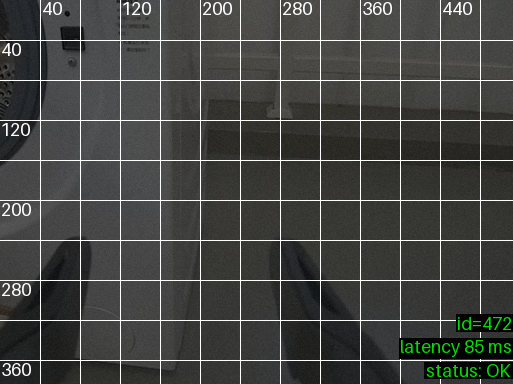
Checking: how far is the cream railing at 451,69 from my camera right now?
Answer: Around 1166 millimeters.
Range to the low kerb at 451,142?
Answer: It's 1165 millimeters away.
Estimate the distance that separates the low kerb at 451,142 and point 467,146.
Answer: It comes to 39 millimeters.
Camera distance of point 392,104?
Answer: Looks like 1327 millimeters.
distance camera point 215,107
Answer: It's 1258 millimeters away.
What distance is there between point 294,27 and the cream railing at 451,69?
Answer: About 378 millimeters apart.
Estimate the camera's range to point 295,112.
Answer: Point 295,112 sits about 1273 millimeters away.
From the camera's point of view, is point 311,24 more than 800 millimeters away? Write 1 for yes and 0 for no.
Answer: 1
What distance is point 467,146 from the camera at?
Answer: Roughly 1170 millimeters from the viewpoint.
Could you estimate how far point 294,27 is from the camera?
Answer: Point 294,27 sits about 1117 millimeters away.
